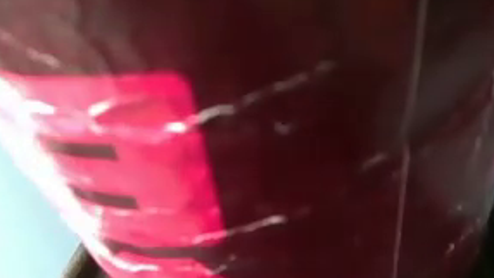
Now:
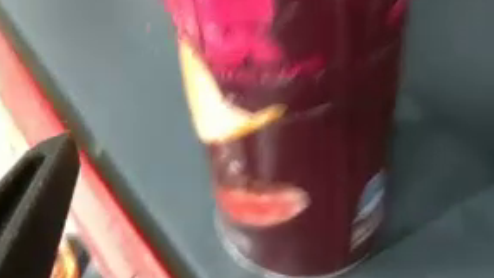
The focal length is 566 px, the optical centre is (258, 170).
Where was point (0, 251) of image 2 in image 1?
on the gripper
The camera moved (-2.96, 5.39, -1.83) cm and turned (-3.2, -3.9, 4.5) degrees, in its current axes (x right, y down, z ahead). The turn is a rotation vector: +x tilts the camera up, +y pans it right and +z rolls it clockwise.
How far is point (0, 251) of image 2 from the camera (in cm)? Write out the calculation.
Match in image 1: it moves with the camera, so can't triangulate
Depth by eye ≈ 8.7 cm
